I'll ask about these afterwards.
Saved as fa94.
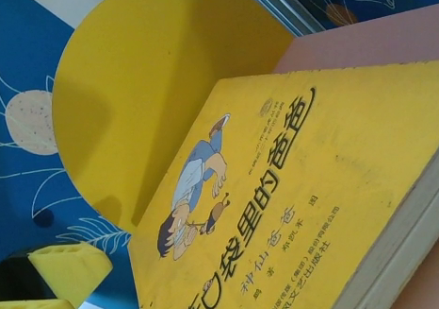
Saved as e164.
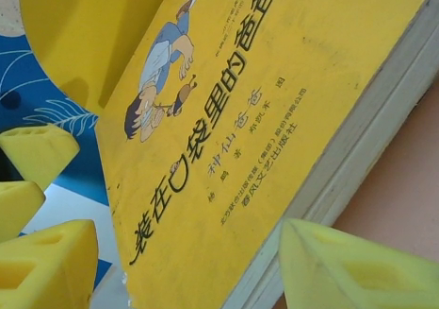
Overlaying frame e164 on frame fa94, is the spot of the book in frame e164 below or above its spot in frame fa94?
Above

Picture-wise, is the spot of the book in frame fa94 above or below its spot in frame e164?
Below

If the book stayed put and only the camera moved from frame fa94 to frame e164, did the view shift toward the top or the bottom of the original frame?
The bottom

